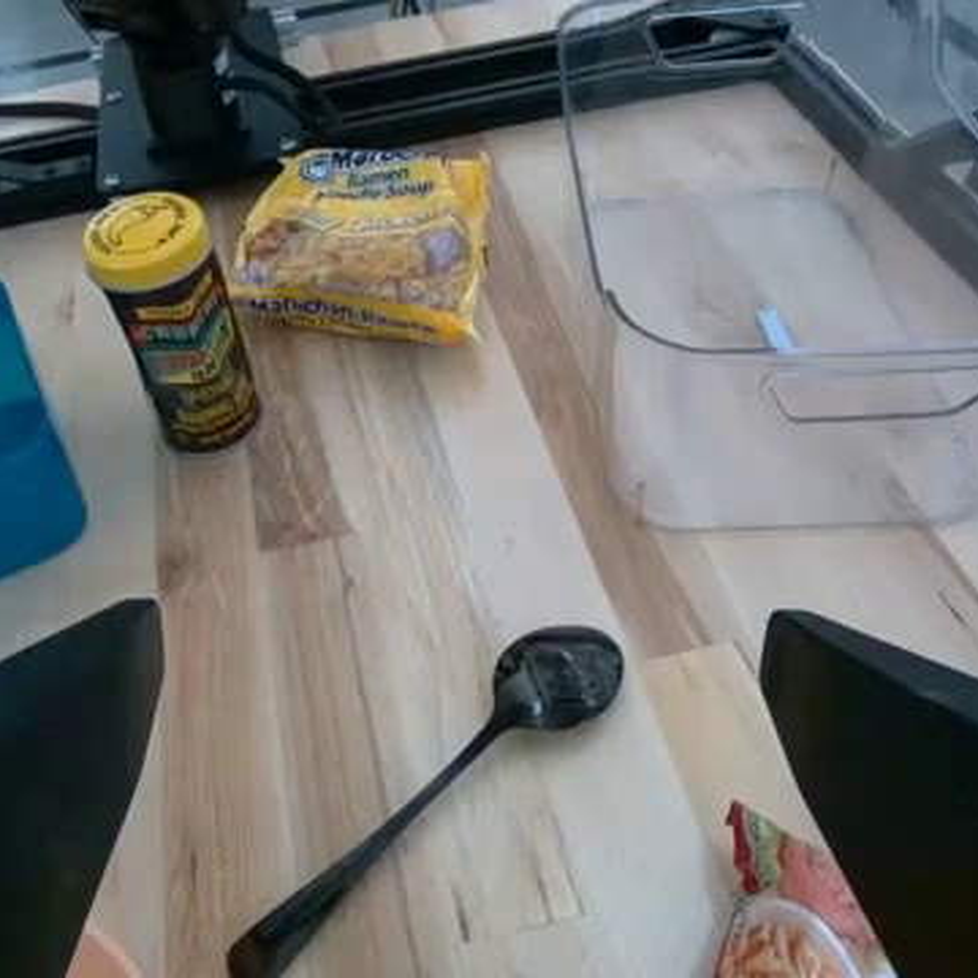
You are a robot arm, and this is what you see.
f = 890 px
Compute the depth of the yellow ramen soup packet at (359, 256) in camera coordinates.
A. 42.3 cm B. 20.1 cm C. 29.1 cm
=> A
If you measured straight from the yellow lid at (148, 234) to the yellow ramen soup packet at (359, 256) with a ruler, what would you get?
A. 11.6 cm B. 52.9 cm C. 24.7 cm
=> A
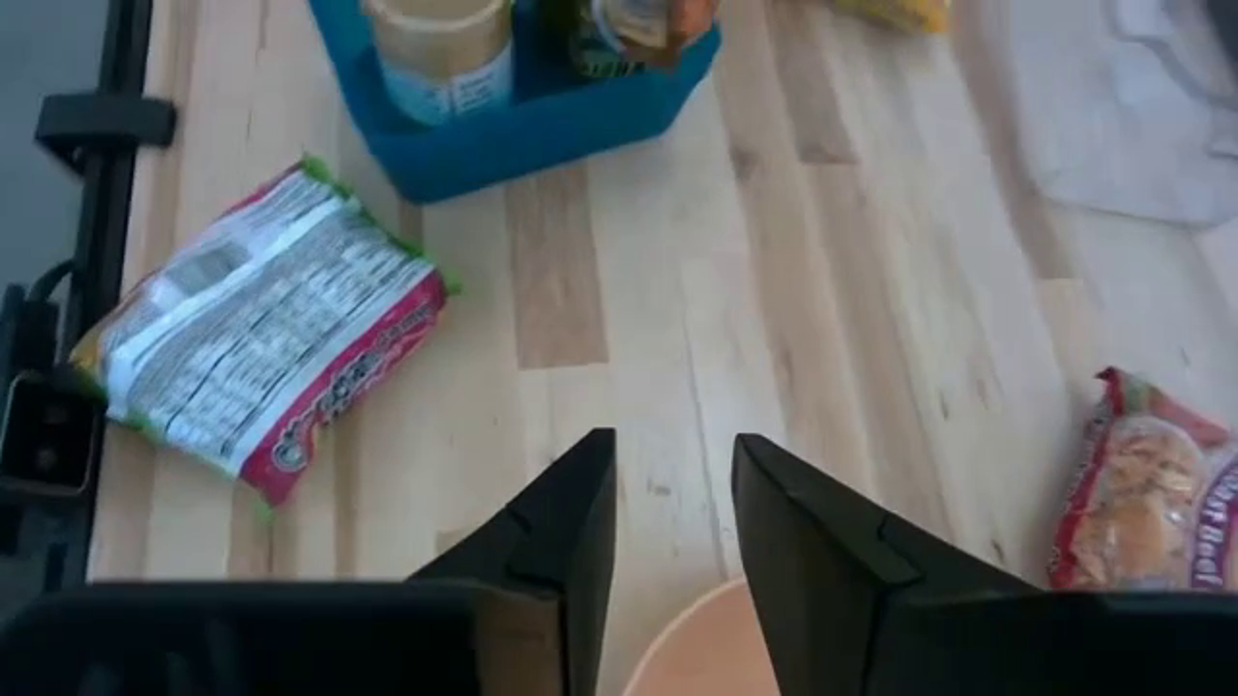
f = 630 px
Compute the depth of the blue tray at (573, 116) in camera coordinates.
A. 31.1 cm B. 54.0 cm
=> A
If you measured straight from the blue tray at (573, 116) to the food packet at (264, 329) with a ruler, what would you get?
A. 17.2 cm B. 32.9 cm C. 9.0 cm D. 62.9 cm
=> A
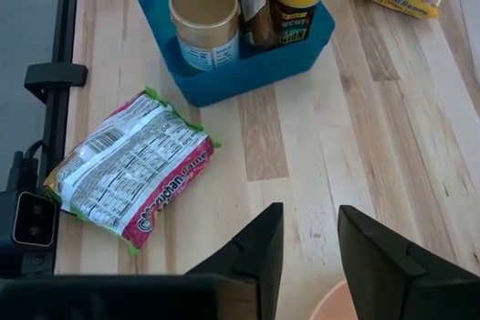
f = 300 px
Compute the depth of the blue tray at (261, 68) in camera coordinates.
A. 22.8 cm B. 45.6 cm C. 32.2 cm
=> C
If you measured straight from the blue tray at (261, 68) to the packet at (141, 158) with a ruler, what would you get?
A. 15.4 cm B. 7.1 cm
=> A
